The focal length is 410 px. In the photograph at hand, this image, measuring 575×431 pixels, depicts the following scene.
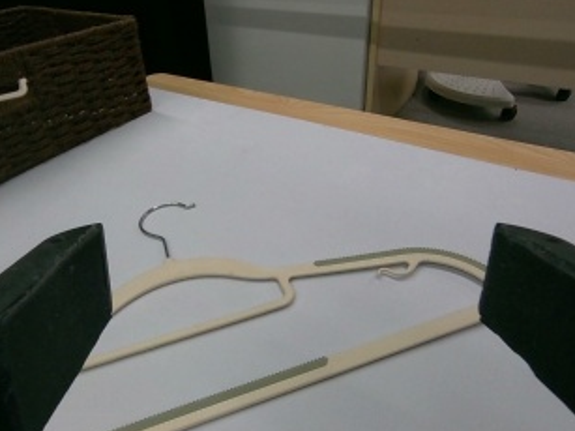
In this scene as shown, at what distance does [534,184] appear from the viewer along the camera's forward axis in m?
0.37

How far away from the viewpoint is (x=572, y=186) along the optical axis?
365mm

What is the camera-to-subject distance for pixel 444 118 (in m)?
1.80

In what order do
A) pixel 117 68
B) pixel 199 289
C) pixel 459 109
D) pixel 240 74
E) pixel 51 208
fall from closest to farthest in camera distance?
pixel 199 289 < pixel 51 208 < pixel 117 68 < pixel 240 74 < pixel 459 109

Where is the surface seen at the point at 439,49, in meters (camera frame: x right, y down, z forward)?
(0.491, -0.541, 1.357)

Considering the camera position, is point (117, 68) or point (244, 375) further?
point (117, 68)

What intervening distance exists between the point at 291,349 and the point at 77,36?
15.63 inches

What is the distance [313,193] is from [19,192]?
29.7 cm

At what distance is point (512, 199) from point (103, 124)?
1.453 feet

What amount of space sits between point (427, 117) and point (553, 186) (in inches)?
61.20

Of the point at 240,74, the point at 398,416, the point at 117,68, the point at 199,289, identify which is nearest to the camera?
the point at 398,416

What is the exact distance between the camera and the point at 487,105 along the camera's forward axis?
5.741 ft

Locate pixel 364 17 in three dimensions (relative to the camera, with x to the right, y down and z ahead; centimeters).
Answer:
(25.7, -66.8, 138.9)

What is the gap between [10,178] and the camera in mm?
415

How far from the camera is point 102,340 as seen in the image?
0.829 ft

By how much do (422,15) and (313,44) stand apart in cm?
38.3

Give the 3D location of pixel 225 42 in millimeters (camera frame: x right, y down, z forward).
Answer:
(-258, -719, 1667)

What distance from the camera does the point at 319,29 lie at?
1475 millimetres

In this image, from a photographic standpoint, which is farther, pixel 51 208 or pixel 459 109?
pixel 459 109

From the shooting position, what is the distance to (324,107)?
567mm

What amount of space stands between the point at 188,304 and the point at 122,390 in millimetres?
68

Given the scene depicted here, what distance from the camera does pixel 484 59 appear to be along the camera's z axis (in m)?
1.30

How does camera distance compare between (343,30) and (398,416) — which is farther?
(343,30)
